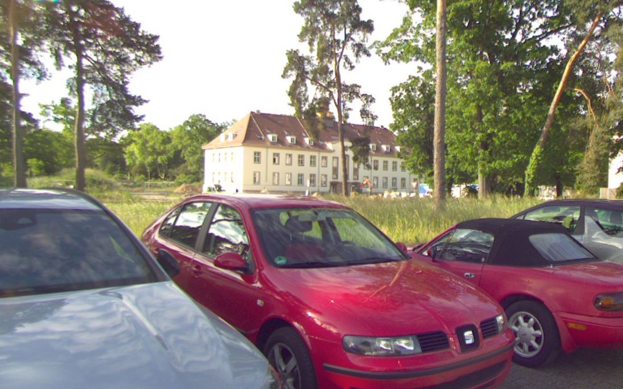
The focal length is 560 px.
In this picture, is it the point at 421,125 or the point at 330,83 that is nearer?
the point at 330,83

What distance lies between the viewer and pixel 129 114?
45.9m

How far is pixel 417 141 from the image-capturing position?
72471 mm

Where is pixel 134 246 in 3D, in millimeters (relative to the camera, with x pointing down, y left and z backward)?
(311, 1081, -3619)

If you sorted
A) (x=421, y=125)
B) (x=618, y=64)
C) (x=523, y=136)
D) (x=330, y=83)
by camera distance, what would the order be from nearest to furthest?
1. (x=618, y=64)
2. (x=523, y=136)
3. (x=330, y=83)
4. (x=421, y=125)

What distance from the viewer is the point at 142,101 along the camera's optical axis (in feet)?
157

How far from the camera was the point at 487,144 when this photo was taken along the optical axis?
154 ft

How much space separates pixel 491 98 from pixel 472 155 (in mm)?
5217

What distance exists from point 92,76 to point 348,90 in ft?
76.6

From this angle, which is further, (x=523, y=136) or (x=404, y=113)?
(x=404, y=113)

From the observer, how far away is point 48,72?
45.8 metres

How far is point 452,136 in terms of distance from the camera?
47.3 m

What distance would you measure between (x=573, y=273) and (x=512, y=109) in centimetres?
4604

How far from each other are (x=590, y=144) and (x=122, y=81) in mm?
37362

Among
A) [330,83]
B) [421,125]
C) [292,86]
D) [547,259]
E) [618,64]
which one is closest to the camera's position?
[547,259]

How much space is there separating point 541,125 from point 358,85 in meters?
18.5

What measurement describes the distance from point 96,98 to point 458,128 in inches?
1185

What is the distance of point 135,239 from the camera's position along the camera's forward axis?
352 centimetres

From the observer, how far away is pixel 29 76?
45.3 metres

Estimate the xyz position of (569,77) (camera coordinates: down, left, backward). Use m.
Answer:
(-8.90, -20.52, -42.94)

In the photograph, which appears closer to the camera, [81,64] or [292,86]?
[81,64]

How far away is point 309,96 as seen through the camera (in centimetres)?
5782

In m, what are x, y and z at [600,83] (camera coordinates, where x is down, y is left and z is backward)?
(-8.60, -23.27, -43.27)
